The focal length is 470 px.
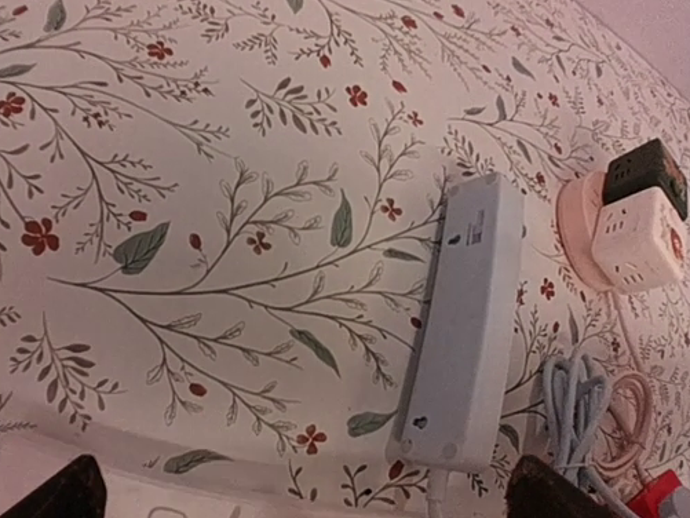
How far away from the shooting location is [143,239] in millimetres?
209

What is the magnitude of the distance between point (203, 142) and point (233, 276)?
0.074 metres

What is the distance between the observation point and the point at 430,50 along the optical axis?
0.343 meters

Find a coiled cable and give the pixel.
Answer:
(584, 407)

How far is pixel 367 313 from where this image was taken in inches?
10.07

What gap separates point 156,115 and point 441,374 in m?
0.202

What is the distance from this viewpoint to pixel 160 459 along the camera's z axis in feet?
0.615

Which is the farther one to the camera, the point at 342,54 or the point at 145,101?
the point at 342,54

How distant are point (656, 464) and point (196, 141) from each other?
48.6 centimetres

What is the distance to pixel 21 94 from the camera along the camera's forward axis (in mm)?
194

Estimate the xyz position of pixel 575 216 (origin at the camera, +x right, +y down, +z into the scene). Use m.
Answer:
(0.183, -0.032, 0.343)

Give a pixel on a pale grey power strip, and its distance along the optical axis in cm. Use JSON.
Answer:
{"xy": [464, 318], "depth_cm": 24.2}

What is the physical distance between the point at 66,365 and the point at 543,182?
36.0cm

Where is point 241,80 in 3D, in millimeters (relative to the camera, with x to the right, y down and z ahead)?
(-59, -105, 257)

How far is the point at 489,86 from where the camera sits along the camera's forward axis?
36.6cm

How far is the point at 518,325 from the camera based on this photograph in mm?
309

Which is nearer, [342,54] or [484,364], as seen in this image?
[484,364]

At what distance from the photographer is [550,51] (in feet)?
1.450

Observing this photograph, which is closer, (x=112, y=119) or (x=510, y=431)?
(x=112, y=119)
